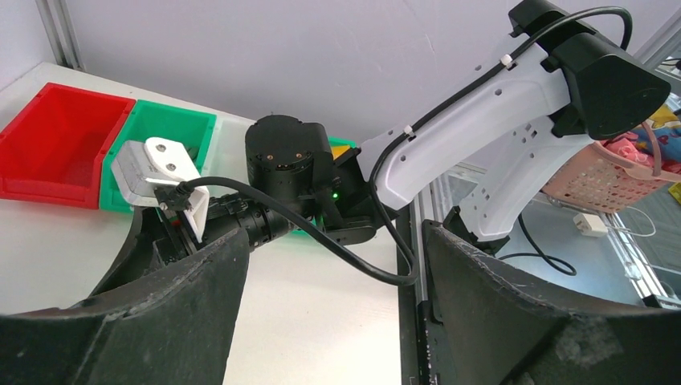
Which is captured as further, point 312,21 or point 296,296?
point 312,21

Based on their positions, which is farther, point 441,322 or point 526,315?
point 441,322

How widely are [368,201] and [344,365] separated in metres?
0.254

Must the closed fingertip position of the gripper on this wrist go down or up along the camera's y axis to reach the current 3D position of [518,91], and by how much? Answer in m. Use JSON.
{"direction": "up", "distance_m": 0.101}

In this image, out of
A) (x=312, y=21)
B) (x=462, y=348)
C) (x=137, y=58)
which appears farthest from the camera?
(x=137, y=58)

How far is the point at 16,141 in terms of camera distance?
45.1cm

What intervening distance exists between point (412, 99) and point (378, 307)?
43.2 centimetres

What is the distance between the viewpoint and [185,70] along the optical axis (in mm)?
698

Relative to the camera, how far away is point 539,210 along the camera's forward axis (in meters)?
0.797

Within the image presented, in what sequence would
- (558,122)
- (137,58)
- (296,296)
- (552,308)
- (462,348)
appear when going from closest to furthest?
(552,308) → (462,348) → (558,122) → (296,296) → (137,58)

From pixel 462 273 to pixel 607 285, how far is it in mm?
797

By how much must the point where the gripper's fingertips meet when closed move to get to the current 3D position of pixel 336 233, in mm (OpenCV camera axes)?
(-4, 19, 173)

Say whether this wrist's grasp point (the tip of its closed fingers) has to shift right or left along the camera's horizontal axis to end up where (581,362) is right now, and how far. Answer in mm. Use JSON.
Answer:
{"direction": "right", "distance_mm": 42}

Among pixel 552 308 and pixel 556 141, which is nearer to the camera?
pixel 552 308

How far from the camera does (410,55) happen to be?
2.155 feet

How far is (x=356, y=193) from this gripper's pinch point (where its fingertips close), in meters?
0.183

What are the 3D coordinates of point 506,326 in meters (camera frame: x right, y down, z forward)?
(0.038, 0.031, 0.079)

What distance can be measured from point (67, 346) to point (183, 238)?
0.219 meters

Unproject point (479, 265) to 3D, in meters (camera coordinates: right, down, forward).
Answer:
(0.039, 0.020, 0.098)

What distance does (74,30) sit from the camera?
646 mm

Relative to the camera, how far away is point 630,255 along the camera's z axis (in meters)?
0.781

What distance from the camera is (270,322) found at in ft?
1.507

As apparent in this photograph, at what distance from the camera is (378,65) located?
673 mm

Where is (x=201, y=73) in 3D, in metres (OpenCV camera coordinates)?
(-0.288, -0.246, 0.700)

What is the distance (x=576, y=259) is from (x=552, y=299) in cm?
80.0

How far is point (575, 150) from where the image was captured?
346 millimetres

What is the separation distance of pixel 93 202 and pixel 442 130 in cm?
45.3
